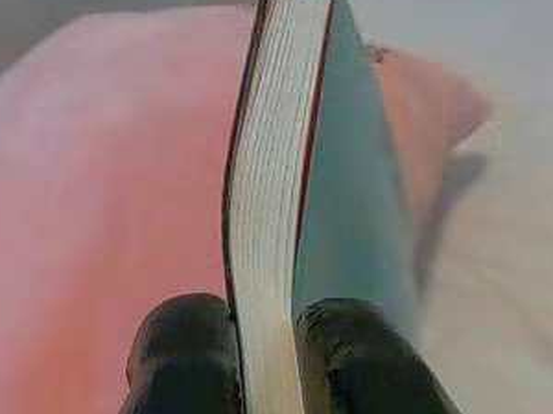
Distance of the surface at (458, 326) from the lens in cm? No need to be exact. 33 centimetres
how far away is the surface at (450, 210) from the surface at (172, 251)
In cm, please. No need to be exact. 21 centimetres
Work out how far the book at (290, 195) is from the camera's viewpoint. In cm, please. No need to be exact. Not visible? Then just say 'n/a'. 11 centimetres
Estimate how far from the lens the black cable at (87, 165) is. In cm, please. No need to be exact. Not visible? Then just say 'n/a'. n/a
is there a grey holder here nope
